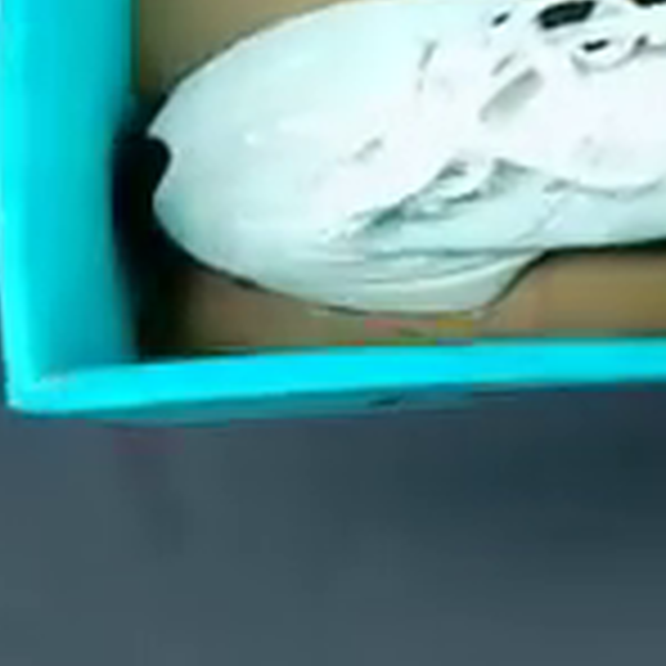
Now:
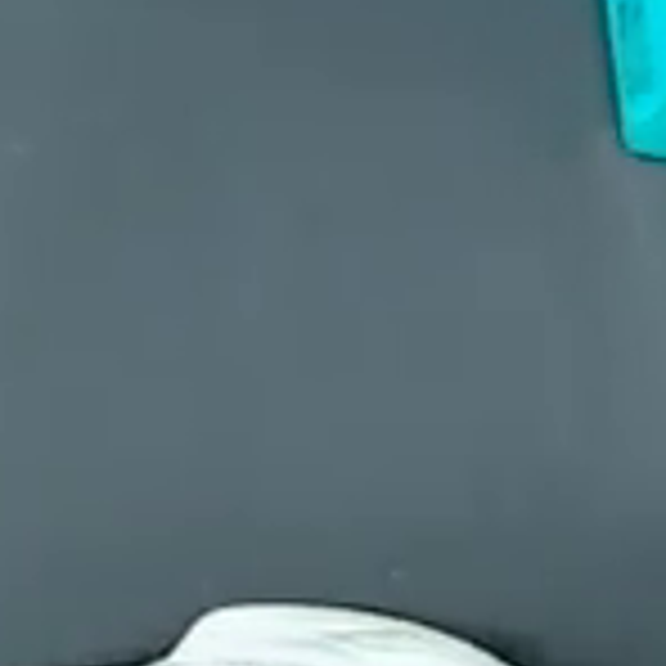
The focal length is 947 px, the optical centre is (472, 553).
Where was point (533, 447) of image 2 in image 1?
out of view
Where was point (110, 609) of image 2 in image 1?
out of view
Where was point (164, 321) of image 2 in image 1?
out of view
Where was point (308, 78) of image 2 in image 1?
out of view
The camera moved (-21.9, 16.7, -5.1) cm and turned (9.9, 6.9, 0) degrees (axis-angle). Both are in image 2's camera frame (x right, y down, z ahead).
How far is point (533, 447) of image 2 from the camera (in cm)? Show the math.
Match in image 1: out of view, so can't triangulate
Depth ≈ 34.6 cm
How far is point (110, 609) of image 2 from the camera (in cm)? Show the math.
Match in image 1: out of view, so can't triangulate
Depth ≈ 30.1 cm
